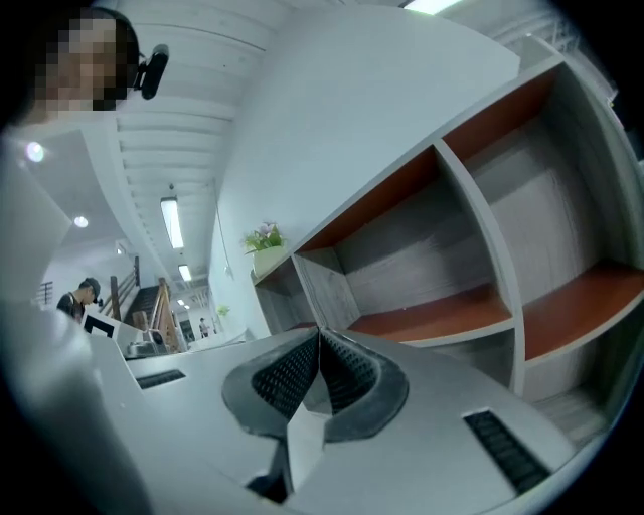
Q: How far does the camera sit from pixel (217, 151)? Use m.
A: About 1.272 metres.
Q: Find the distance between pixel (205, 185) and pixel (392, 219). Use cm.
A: Close to 223.4 centimetres.
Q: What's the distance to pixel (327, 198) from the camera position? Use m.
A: Somewhere near 0.405 metres.
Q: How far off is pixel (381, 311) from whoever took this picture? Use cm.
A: It's about 33.4 centimetres away.
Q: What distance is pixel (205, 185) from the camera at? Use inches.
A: Maybe 62.0 inches.
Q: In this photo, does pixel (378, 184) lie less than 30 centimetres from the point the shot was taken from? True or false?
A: True
